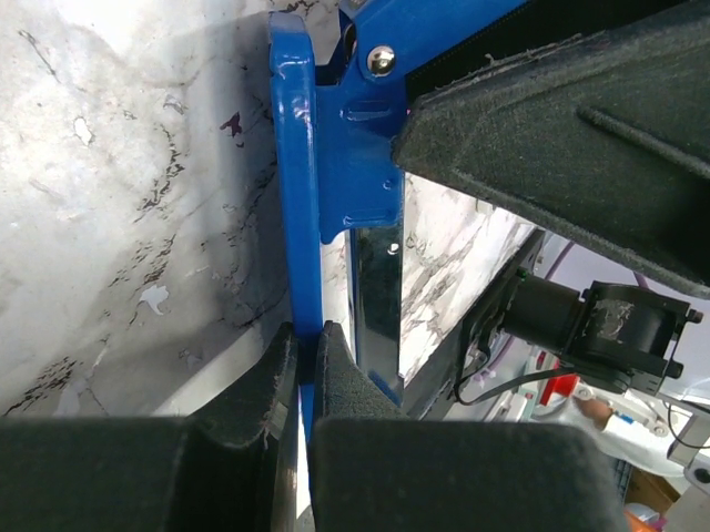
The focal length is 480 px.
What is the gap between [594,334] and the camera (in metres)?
0.406

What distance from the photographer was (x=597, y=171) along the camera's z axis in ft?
0.334

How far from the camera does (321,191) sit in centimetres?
11.8

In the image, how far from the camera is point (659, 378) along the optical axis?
37.3 centimetres

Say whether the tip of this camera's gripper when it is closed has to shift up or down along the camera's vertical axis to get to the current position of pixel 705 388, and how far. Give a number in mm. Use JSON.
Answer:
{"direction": "down", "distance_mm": 72}

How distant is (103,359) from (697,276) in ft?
0.450

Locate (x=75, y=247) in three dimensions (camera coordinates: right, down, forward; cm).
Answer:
(-5.7, -0.4, 9.5)

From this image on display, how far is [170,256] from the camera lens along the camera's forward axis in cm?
11.6

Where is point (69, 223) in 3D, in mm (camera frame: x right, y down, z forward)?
(-56, -8, 92)

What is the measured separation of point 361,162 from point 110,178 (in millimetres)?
56

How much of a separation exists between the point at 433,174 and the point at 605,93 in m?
0.035

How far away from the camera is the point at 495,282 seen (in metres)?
0.441

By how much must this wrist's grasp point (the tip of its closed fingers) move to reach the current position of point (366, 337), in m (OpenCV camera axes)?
(0.017, 0.002, 0.006)

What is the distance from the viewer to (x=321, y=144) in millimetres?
112

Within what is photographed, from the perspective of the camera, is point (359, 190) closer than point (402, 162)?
No

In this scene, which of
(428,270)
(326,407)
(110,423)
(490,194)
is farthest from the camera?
(428,270)

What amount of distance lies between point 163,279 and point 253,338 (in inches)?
1.89

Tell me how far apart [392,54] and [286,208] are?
0.129 ft

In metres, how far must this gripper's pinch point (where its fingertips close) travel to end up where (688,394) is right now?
0.359

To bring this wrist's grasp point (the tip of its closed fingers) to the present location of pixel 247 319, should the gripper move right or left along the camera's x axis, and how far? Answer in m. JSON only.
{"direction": "left", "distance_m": 0.021}

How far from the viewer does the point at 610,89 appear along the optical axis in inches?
3.60

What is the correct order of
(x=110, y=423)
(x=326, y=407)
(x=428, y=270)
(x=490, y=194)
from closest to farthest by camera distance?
(x=110, y=423), (x=326, y=407), (x=490, y=194), (x=428, y=270)

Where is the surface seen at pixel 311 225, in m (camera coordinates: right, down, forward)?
(-0.010, -0.009, 0.112)

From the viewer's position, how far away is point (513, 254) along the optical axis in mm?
467

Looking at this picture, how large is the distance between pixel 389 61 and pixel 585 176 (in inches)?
1.86

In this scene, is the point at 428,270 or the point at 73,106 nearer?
the point at 73,106

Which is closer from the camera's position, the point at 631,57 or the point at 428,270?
the point at 631,57
